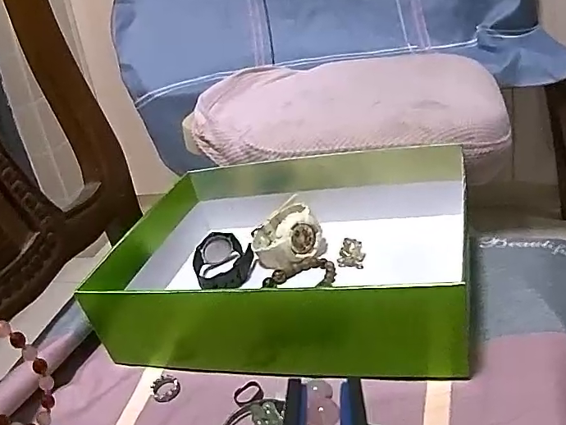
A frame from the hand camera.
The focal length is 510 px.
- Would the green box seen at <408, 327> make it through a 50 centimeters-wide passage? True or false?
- true
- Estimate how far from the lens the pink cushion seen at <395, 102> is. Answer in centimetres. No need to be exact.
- 53 centimeters
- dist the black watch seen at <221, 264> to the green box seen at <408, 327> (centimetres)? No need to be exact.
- 23 centimeters
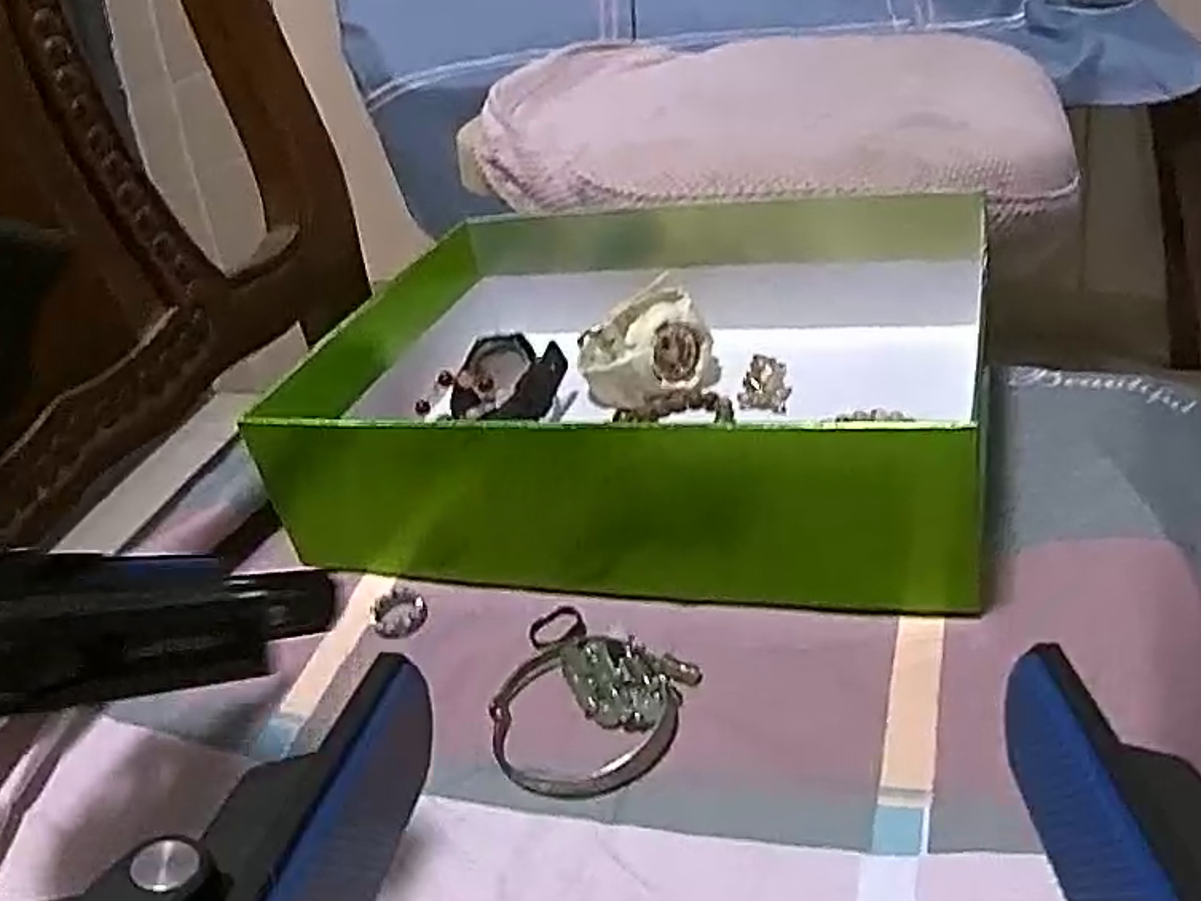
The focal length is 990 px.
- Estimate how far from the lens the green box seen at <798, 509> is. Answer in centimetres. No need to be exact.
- 30 centimeters
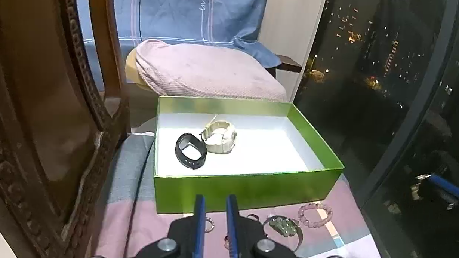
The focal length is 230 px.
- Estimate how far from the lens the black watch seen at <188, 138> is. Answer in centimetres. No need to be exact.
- 39 centimeters
